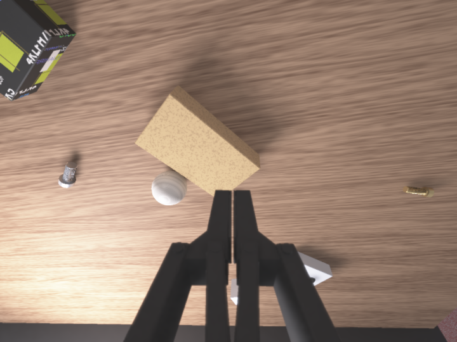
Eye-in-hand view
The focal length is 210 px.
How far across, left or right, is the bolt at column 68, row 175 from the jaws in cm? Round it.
21cm to the left
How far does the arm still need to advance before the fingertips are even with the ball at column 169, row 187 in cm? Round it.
9cm
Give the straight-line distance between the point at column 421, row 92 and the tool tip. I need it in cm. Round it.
22cm
